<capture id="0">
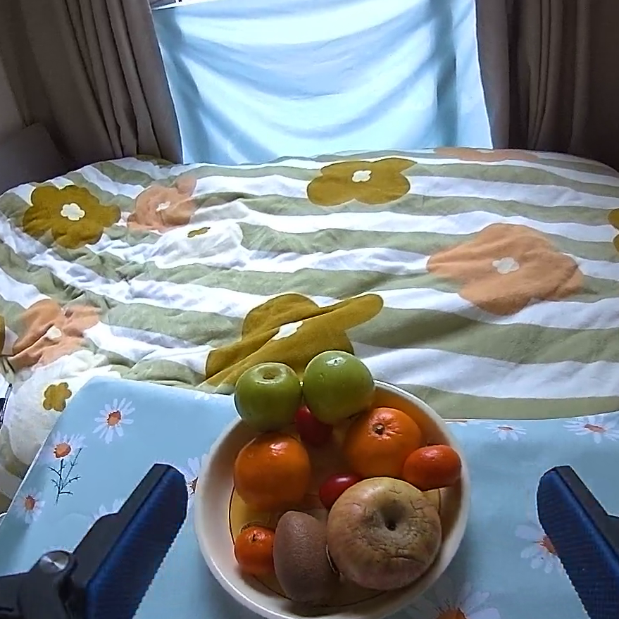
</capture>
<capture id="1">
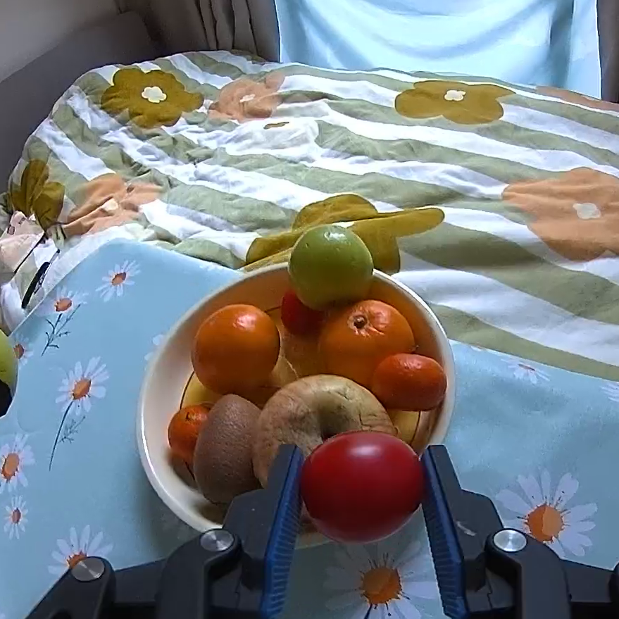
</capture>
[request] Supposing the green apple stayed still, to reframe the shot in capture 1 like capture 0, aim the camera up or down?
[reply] up
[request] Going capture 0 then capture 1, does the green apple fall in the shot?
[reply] no
